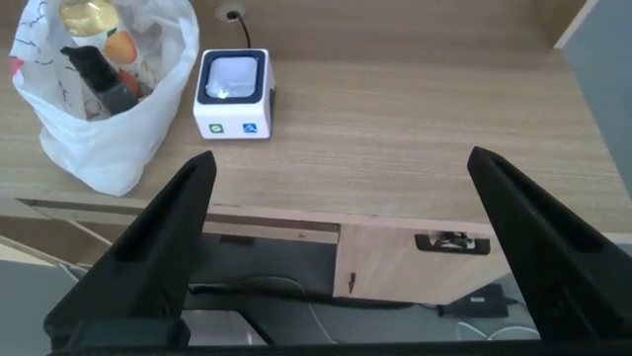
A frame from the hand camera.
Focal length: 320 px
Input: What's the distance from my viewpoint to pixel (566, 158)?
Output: Roughly 0.445 m
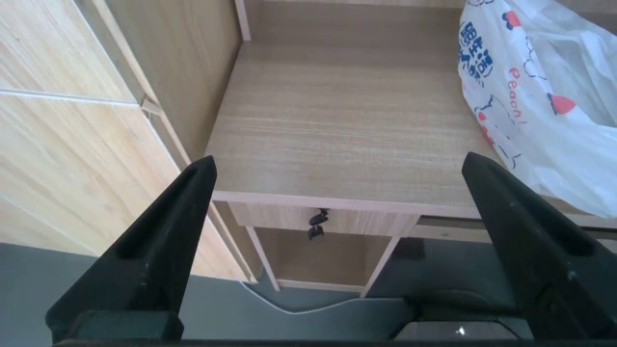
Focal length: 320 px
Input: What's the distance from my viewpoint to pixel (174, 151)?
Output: Roughly 0.421 m
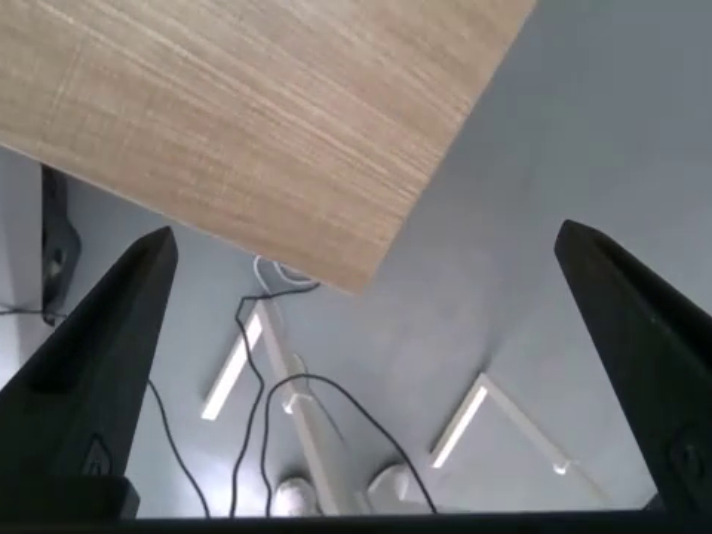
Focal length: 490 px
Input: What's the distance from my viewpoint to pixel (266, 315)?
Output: Roughly 1.062 m
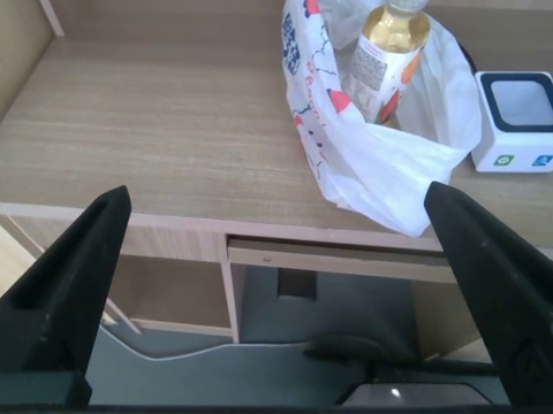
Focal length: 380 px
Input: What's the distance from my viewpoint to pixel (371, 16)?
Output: Roughly 0.401 m
